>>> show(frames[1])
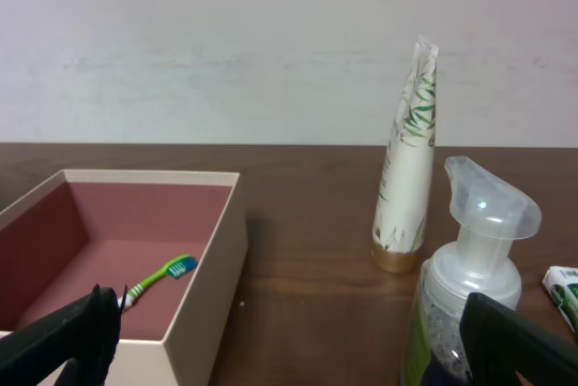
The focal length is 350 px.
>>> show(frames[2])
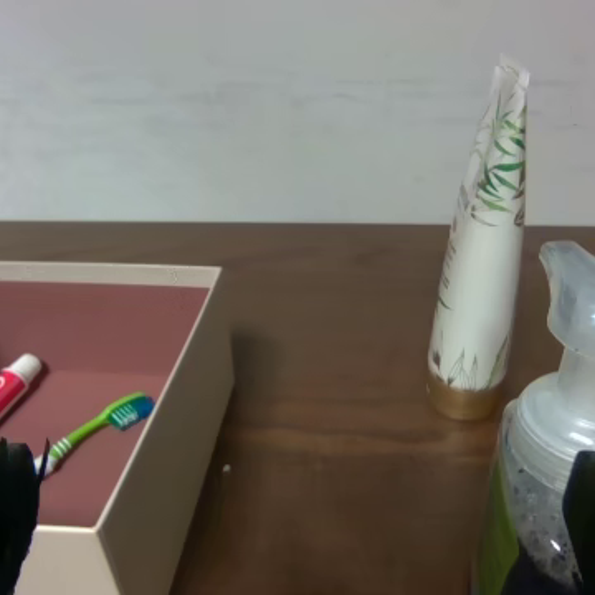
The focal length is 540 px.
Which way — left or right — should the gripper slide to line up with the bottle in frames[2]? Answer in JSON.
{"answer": "right"}

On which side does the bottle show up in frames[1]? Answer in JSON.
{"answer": "right"}

